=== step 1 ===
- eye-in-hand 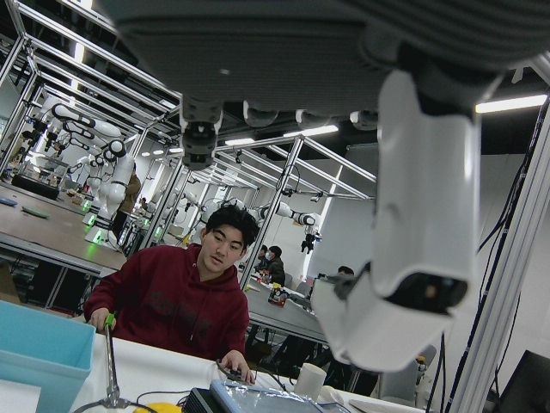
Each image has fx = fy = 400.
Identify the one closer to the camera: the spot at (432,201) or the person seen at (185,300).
spot at (432,201)
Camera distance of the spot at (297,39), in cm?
8.2
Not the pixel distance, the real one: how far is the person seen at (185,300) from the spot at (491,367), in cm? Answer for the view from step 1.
101.5
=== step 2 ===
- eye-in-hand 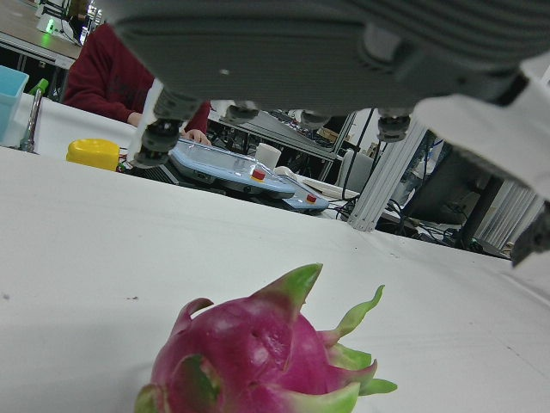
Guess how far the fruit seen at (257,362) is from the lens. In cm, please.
20.5
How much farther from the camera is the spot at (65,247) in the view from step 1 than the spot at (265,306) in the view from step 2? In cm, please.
194.8
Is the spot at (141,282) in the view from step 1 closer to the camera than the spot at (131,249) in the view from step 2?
No.
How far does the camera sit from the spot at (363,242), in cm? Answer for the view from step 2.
83.3
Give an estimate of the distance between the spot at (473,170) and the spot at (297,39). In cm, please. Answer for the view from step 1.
4.5
